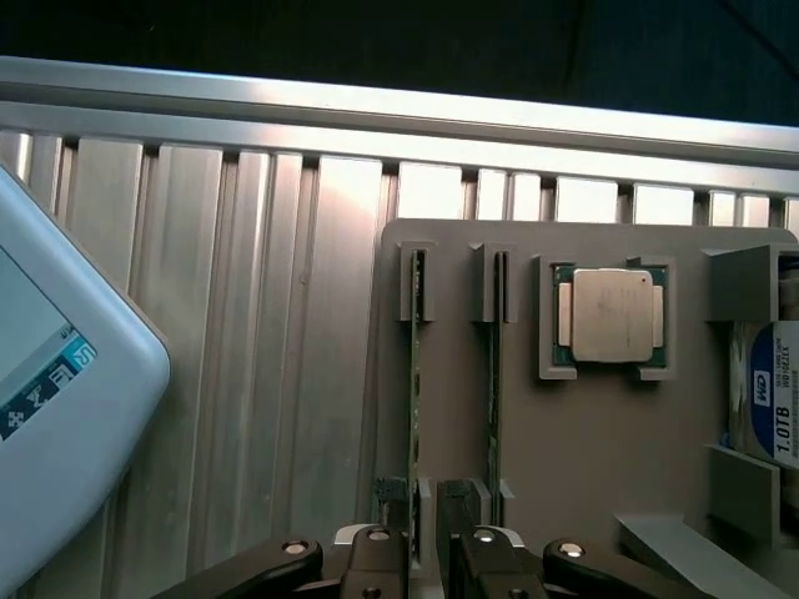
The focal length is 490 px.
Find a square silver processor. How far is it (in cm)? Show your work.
Pixel: (608, 306)
Endpoints: (559, 315), (662, 315)
Apparent span = 662 - 559 = 103 px
True span: about 4.8 cm
Depth = focal length * true span / apparent span = 490 * 4.8 / 103 = 22.8 cm
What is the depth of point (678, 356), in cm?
24.1
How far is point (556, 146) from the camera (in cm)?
25.4
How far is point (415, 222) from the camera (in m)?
0.24
